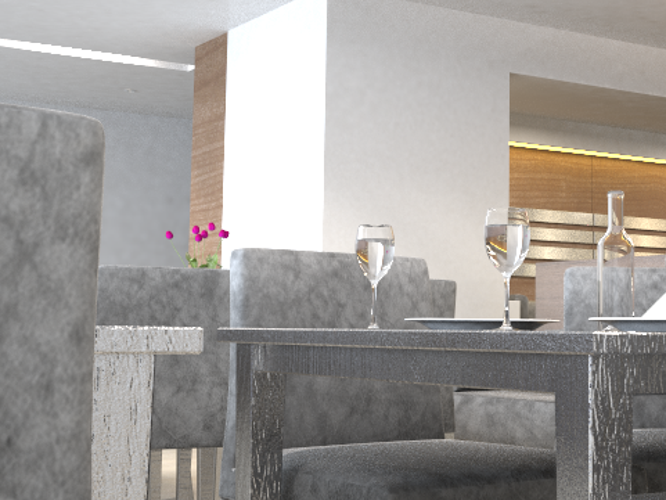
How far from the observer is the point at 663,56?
7879mm

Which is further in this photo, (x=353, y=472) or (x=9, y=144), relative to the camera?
(x=353, y=472)

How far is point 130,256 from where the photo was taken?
10813mm

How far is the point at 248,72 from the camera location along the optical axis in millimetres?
7467

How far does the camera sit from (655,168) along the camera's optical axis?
9539 mm

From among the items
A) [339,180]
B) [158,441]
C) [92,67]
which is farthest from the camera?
[92,67]

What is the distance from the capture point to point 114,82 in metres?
9.52

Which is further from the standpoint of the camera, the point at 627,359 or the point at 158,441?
the point at 158,441

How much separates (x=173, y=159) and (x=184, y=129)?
11.8 inches

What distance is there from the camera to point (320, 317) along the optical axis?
1.95 m

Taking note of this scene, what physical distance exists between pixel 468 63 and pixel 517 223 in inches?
230

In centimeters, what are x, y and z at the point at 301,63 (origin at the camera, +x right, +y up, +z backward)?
(-18, 105, -687)

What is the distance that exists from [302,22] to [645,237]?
12.6 ft

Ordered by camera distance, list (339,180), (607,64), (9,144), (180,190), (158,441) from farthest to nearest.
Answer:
(180,190) > (607,64) > (339,180) > (158,441) > (9,144)

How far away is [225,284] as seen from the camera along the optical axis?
265 centimetres

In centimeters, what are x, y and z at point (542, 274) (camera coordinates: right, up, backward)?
(113, -13, -655)

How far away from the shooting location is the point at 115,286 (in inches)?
101

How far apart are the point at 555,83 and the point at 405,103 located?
1.21m

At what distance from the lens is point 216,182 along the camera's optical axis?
25.6 ft

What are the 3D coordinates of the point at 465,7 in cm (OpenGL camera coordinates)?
(77, 141, -702)

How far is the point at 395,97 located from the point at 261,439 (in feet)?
17.4

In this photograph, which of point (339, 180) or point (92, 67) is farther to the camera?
point (92, 67)

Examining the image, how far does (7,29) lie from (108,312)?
5.79 metres
